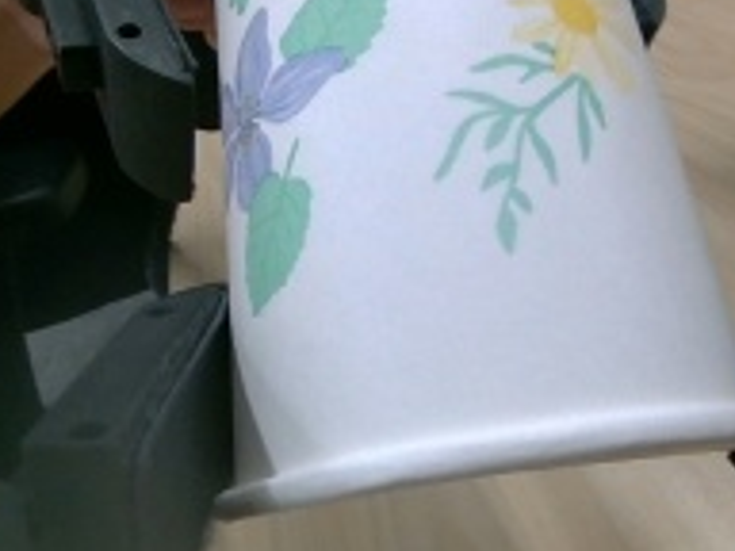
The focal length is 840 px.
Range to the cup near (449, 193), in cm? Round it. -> 6
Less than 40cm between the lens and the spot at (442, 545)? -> Yes.
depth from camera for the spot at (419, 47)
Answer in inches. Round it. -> 3
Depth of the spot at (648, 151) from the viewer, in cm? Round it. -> 7
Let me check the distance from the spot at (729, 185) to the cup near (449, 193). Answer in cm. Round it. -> 23
